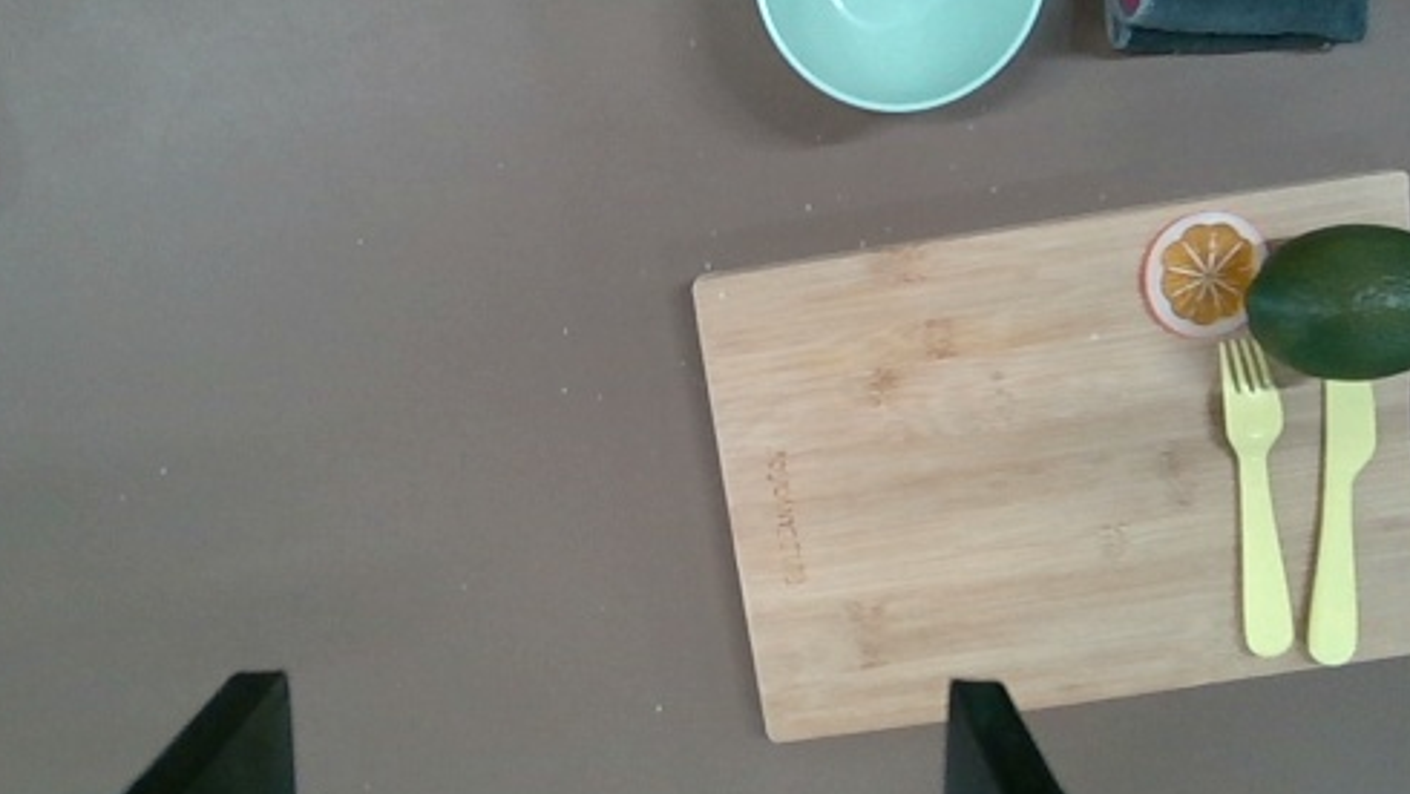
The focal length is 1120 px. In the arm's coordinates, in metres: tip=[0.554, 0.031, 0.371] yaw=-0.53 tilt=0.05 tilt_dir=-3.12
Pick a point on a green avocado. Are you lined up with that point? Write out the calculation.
Green avocado: at (1351, 303)
Where the gripper would land: (707, 319)
Error right in the image ~ 0.264 m
Error up in the image ~ 0.014 m
Image right, in the arm's axes = (cos(yaw), sin(yaw)) = (cos(-0.53), sin(-0.53)) = (0.863, -0.506)
Image up, in the arm's axes = (-sin(yaw), cos(yaw)) = (0.506, 0.863)
Move = error right * image right + error up * image up = 0.264 * (0.863, -0.506) + 0.014 * (0.506, 0.863) = (0.235, -0.122) m
Target = tip + move = (0.554, 0.031) + (0.235, -0.122) = (0.789, -0.091) m
Distance to move = sqrt(0.235**2 + (-0.122)**2) = 0.265 m
Lined up (within 0.02 m)? 0.265 >= 0.02, so no
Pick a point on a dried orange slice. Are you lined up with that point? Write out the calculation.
Dried orange slice: at (1204, 260)
Where the gripper would land: (707, 319)
Error right in the image ~ 0.225 m
Error up in the image ~ 0.026 m
Image right, in the arm's axes = (cos(yaw), sin(yaw)) = (cos(-0.53), sin(-0.53)) = (0.863, -0.506)
Image up, in the arm's axes = (-sin(yaw), cos(yaw)) = (0.506, 0.863)
Move = error right * image right + error up * image up = 0.225 * (0.863, -0.506) + 0.026 * (0.506, 0.863) = (0.207, -0.091) m
Target = tip + move = (0.554, 0.031) + (0.207, -0.091) = (0.761, -0.060) m
Distance to move = sqrt(0.207**2 + (-0.091)**2) = 0.226 m
Lined up (within 0.02 m)? 0.226 >= 0.02, so no
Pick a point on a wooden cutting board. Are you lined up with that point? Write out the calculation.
Wooden cutting board: at (979, 461)
Where the gripper would land: (707, 319)
Error right in the image ~ 0.127 m
Error up in the image ~ -0.069 m
Image right, in the arm's axes = (cos(yaw), sin(yaw)) = (cos(-0.53), sin(-0.53)) = (0.863, -0.506)
Image up, in the arm's axes = (-sin(yaw), cos(yaw)) = (0.506, 0.863)
Move = error right * image right + error up * image up = 0.127 * (0.863, -0.506) + (-0.069) * (0.506, 0.863) = (0.075, -0.124) m
Target = tip + move = (0.554, 0.031) + (0.075, -0.124) = (0.629, -0.093) m
Distance to move = sqrt(0.075**2 + (-0.124)**2) = 0.145 m
Lined up (within 0.02 m)? 0.145 >= 0.02, so no
